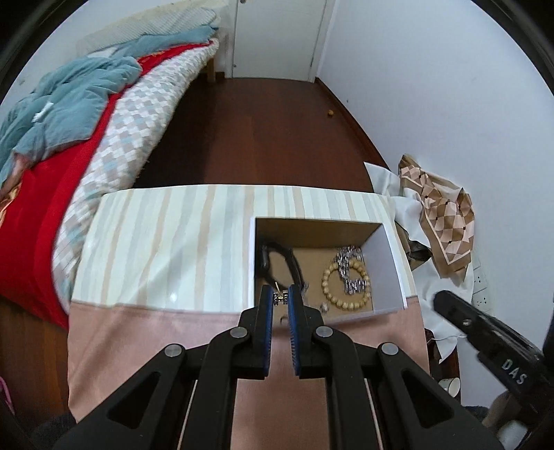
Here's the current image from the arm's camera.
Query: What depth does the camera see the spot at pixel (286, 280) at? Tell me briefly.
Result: 28 centimetres, roughly.
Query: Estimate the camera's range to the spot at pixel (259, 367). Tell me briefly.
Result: 6 centimetres from the camera.
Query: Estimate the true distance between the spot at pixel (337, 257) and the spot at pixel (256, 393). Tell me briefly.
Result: Best guess: 22 centimetres.
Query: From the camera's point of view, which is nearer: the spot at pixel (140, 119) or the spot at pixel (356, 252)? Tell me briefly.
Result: Going with the spot at pixel (356, 252).
